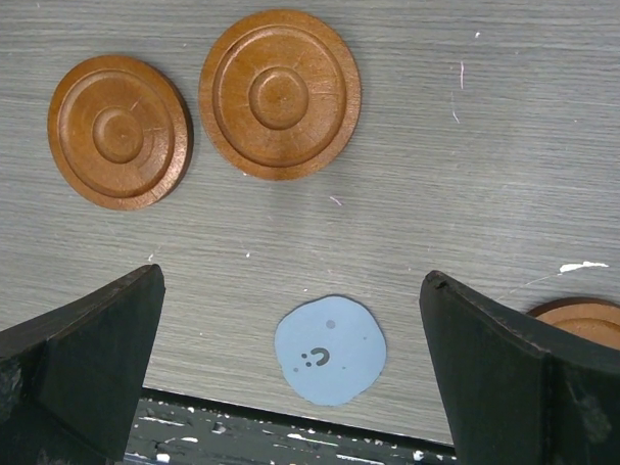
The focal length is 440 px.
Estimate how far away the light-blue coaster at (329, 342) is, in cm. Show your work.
Real span ≈ 8.5 cm
Opposite edges: (287, 380), (374, 318)
Span in the image = √((374 − 287)² + (380 − 318)²) = 107 px
Depth = focal length × real span ÷ span in the image = 440 × 8.5 ÷ 107 = 35.0 cm
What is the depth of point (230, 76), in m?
0.29
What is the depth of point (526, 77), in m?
0.27
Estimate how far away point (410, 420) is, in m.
0.34
